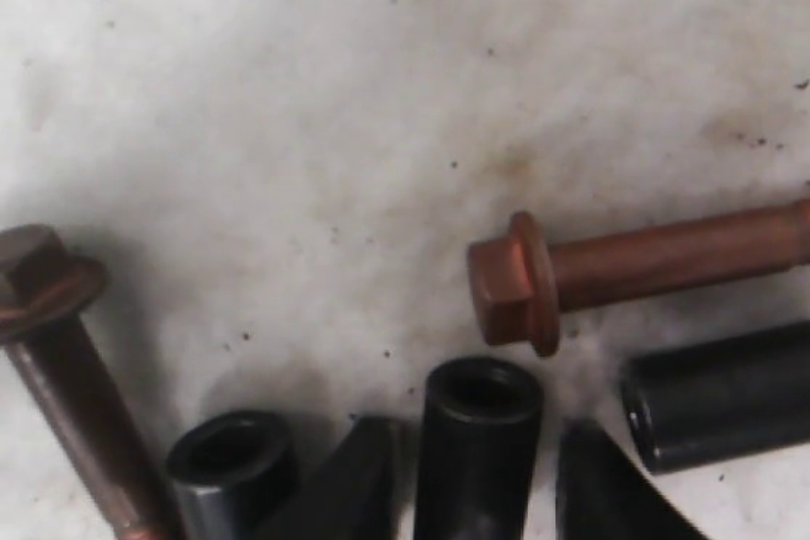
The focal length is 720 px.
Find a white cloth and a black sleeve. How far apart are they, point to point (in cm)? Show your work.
White cloth: at (364, 104), depth ≈ 9.6 cm
Black sleeve: at (474, 489), depth ≈ 10.5 cm
Offset in the image plane ≈ 5.6 cm
Depth offset = 10.5 − 9.6 = 0.9 cm
Straight-line distance = √(offset in the image plane² + depth offset²) = √(5.6² + 0.9²) = 5.7 cm
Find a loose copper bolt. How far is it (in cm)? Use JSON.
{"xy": [684, 252], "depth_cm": 9.7}
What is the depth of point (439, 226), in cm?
10.4
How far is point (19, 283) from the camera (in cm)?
8.9
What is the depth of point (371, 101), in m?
0.096
